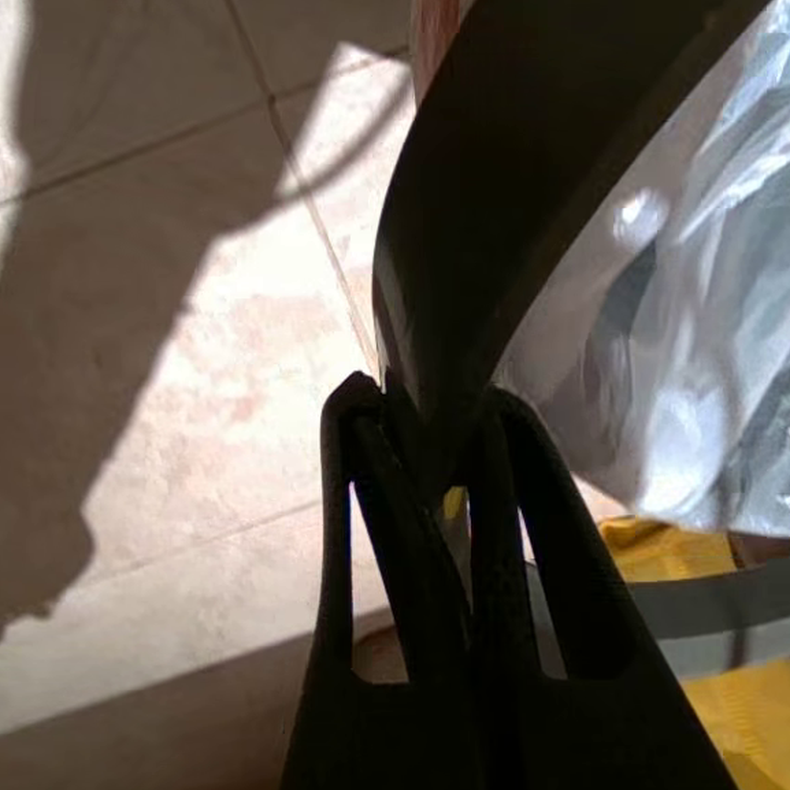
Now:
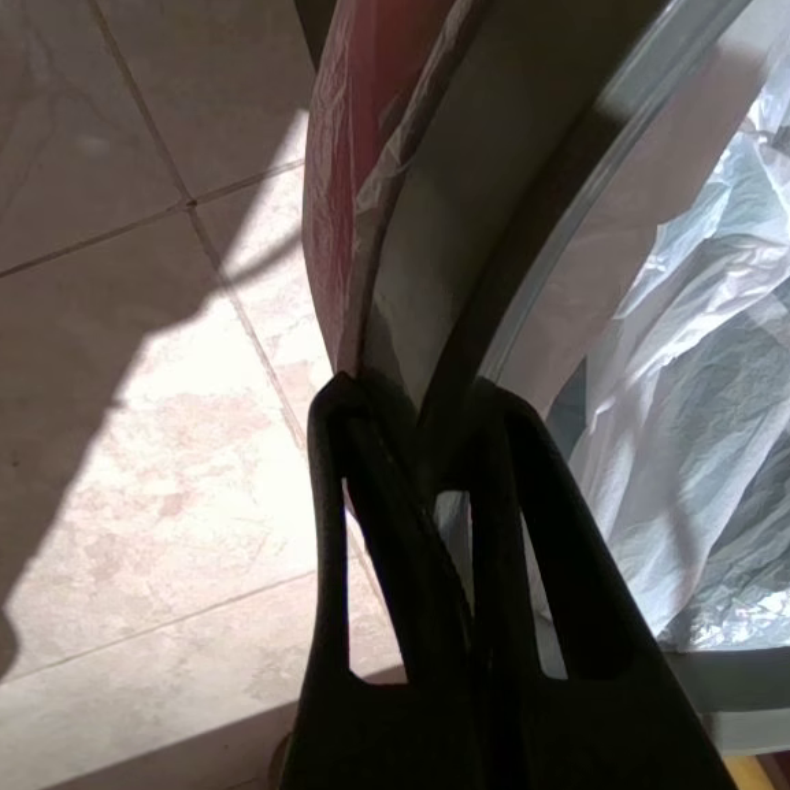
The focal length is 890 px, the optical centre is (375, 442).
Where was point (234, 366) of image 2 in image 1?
[306, 268]
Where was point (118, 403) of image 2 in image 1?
[187, 306]
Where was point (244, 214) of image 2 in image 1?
[321, 111]
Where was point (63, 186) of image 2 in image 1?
[153, 80]
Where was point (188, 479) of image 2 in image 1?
[258, 383]
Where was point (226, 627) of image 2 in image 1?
[289, 538]
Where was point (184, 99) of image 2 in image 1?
out of view
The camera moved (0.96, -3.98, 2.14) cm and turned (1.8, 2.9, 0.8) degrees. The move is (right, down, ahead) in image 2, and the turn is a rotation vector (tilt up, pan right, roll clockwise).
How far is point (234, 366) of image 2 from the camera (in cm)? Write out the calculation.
In image 1: (306, 268)
Lens distortion: small
Corrected for the turn = (306, 268) rotated by (-1.8, -2.9, -0.8) degrees = (259, 297)
Parallax in y = 297 − 366 = -69 px
Pixels from centre = 297 − 442 = -145 px
Depth = (focal length × move down − pixels from centre × move ahead) / parallax = (890 × (-3.98) − (-145) × 2.14) / (-69) = (-3542.2 − (-310.3)) / (-69) = -3231.9 / (-69) = 46.8 cm
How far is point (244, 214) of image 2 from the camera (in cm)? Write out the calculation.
In image 1: (321, 111)
Lens distortion: small
Corrected for the turn = (321, 111) rotated by (-1.8, -2.9, -0.8) degrees = (272, 142)
Parallax in y = 142 − 214 = -72 px
Pixels from centre = 142 − 442 = -300 px
Depth = (focal length × move down − pixels from centre × move ahead) / parallax = (890 × (-3.98) − (-300) × 2.14) / (-72) = (-3542.2 − (-642)) / (-72) = -2900.2 / (-72) = 40.3 cm
